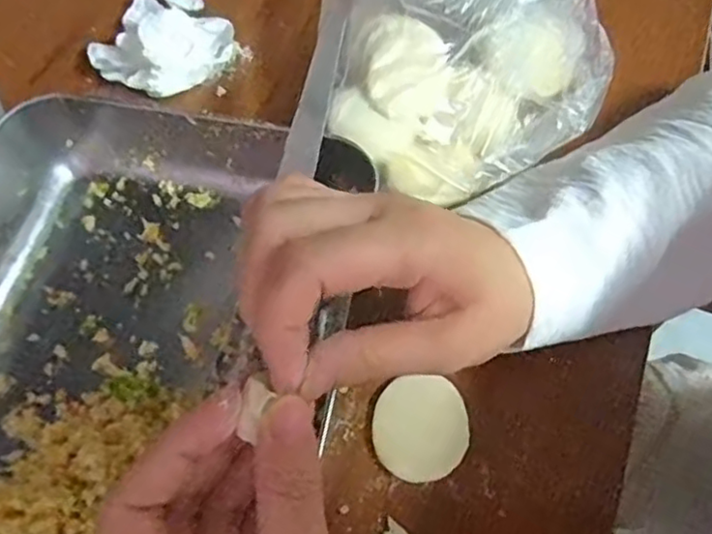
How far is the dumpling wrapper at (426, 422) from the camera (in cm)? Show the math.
Edges: (420, 374), (420, 483)
Actual size: about 5.1 cm
Size in pixels = 483 - 374 = 109 px
Focal length: about 660 px
Depth = focal length * actual size / size in pixels = 660 * 5.1 / 109 = 30.9 cm
